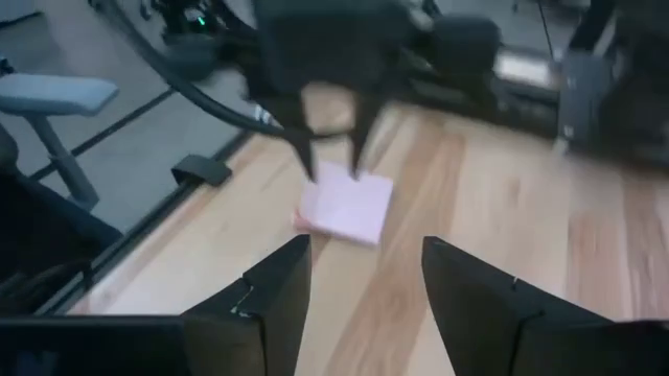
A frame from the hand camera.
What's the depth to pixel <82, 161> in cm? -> 155.6
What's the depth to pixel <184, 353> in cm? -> 3.6
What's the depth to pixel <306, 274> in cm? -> 9.3
